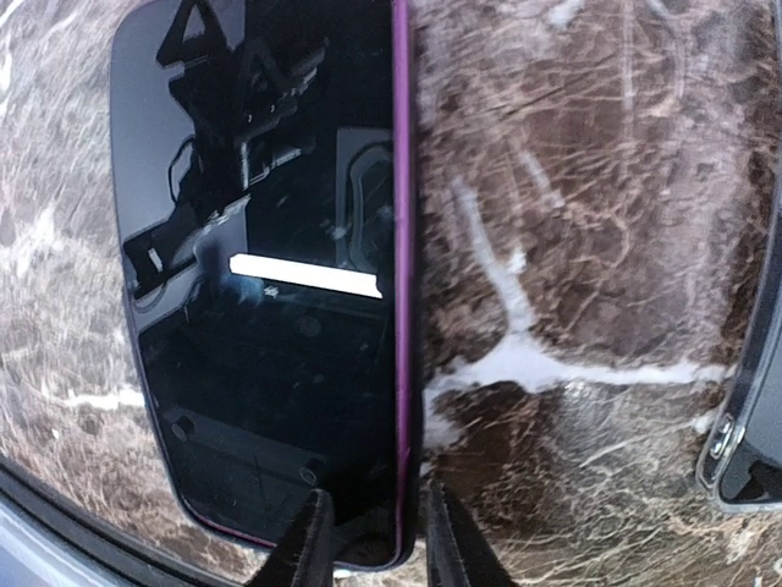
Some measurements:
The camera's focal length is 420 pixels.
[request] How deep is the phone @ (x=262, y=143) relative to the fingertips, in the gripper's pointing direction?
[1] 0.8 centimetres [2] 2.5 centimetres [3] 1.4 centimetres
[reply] 2
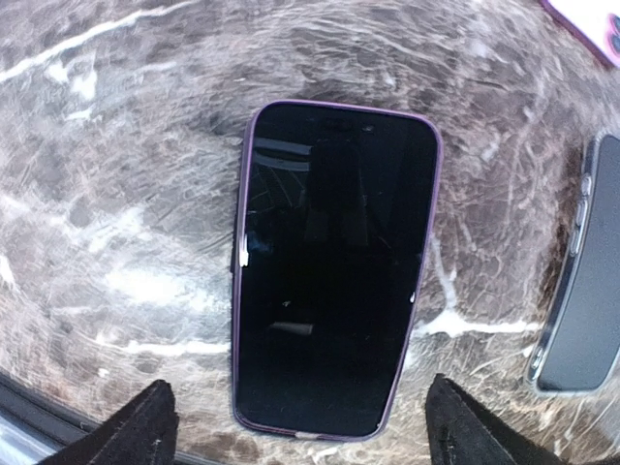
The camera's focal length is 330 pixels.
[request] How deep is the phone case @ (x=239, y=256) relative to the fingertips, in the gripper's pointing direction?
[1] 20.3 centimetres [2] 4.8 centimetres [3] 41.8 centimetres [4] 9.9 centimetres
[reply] 2
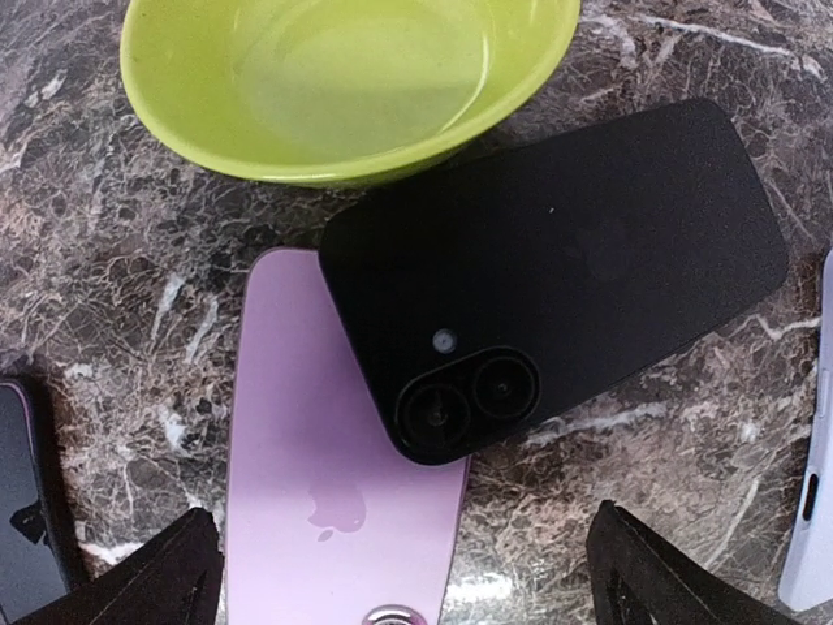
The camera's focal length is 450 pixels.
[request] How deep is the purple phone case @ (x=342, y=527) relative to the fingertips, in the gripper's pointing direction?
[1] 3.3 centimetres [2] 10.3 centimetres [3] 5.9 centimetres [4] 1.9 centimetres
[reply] 4
